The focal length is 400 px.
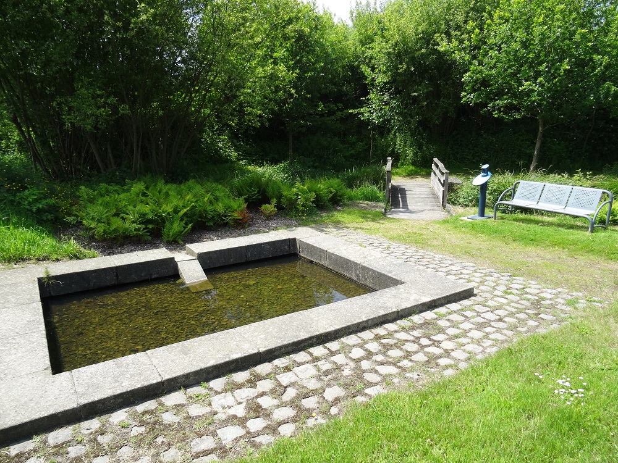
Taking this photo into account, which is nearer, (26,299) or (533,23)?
(26,299)

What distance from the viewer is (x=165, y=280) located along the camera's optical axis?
6.16 m

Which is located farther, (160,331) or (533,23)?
(533,23)

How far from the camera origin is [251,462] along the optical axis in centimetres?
226

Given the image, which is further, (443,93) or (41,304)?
(443,93)

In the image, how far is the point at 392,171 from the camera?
766 inches

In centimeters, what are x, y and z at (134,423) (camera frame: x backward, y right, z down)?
(-264, -114, 126)

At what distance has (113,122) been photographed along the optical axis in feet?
37.2

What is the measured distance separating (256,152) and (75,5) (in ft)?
40.6

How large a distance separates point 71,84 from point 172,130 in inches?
145

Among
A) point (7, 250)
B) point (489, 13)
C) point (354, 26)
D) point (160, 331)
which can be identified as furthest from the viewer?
point (354, 26)

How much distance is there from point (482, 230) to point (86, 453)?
309 inches

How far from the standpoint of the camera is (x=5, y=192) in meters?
7.81

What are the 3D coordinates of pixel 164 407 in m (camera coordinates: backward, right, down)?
(-2.79, -1.00, 1.22)

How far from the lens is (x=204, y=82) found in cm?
1150

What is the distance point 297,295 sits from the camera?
218 inches

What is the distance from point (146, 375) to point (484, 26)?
18745mm

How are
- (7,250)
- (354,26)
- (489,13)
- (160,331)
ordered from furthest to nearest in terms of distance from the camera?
(354,26), (489,13), (7,250), (160,331)

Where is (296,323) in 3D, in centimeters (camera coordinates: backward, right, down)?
(-384, -12, 88)

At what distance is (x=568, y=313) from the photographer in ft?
14.1

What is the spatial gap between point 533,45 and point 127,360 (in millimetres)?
16402

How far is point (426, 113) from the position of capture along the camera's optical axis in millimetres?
19797

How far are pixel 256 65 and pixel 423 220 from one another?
8.04 meters
